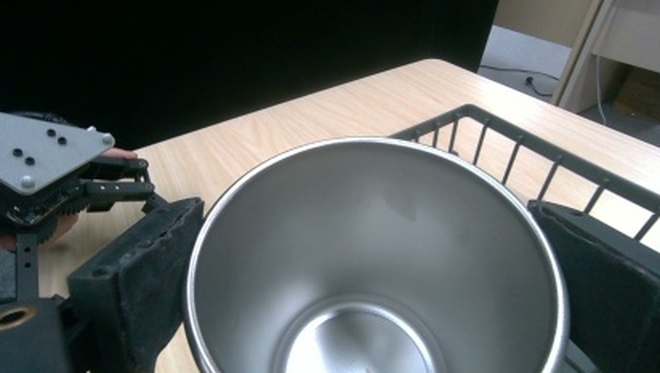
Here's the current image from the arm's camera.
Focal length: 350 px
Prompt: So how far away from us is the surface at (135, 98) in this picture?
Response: 76.6 cm

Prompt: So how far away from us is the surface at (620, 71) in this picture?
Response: 156.3 cm

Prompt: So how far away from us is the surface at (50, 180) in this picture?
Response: 19.7 cm

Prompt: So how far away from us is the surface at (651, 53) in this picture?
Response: 124.6 cm

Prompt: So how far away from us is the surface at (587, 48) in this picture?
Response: 137.4 cm

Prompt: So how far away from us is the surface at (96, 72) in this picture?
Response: 70.1 cm

